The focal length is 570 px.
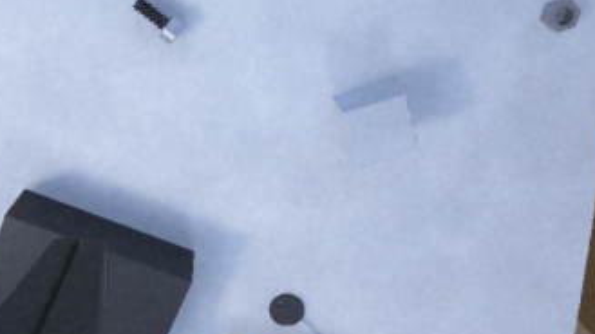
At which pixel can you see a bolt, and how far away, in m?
(160, 20), 0.356 m

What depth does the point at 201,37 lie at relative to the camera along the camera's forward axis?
37.7 centimetres

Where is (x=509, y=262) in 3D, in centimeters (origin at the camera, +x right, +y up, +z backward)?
(15.7, -7.1, -47.8)

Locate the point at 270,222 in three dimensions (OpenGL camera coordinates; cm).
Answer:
(-2.3, -4.2, -43.8)

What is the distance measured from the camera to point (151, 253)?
15.98 inches

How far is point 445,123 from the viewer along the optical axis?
0.43 meters

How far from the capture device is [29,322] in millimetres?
87

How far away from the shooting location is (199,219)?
1.408 feet

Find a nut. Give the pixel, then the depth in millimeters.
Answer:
(568,15), 403 millimeters

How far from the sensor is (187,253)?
0.43 meters

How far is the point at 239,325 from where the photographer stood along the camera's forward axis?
0.47 metres

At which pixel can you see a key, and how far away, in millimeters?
[292,315], 468 millimeters

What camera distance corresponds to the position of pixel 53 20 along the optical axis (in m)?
0.36
